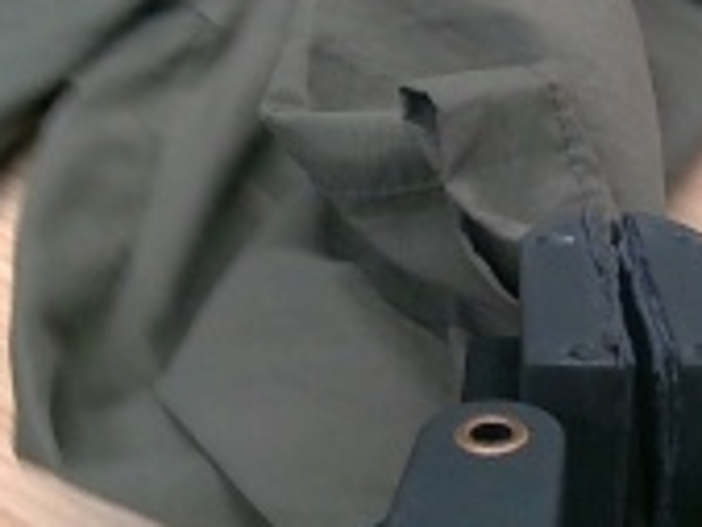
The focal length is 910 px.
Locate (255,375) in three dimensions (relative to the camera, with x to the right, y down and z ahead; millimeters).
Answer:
(-19, 23, 198)

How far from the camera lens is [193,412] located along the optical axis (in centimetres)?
19.7

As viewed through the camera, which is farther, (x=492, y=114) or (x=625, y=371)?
(x=492, y=114)

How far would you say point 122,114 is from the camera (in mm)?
248

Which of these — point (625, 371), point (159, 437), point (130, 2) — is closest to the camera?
point (625, 371)

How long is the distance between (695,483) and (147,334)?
0.16 meters

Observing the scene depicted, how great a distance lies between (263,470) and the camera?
18.4cm

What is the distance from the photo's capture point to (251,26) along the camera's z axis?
25.9cm

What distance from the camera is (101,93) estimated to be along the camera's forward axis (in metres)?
0.25

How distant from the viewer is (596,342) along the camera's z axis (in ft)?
0.26

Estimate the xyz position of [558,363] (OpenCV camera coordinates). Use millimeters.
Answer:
(18, 9, 76)

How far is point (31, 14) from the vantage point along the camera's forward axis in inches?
11.51

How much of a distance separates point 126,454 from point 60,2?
156 millimetres

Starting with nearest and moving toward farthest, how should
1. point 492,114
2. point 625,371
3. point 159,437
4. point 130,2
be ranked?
point 625,371, point 492,114, point 159,437, point 130,2

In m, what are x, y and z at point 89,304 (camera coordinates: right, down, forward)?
(-0.056, 0.009, 0.216)

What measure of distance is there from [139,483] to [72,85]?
0.383ft

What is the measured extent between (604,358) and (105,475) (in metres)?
0.15

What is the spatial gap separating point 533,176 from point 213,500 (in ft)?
0.31

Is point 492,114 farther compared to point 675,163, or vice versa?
point 675,163

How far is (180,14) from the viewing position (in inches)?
10.75

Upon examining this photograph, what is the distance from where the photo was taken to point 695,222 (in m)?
0.21

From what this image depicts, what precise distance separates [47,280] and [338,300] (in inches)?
2.51

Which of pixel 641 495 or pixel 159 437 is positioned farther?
pixel 159 437
